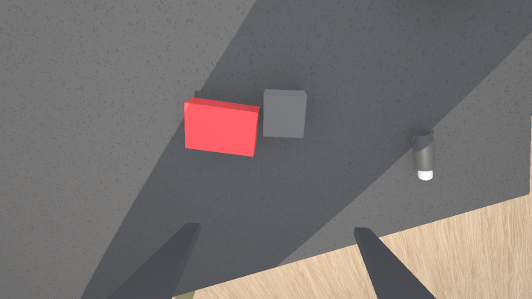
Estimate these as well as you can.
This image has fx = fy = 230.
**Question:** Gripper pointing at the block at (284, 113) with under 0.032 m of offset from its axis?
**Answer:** yes

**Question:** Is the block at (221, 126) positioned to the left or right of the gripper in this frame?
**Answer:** Left!

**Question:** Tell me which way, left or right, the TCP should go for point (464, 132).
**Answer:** Looks like right.

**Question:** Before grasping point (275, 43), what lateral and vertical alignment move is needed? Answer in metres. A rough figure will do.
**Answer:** 0.00 m to the left and 0.07 m up, then it's aligned.

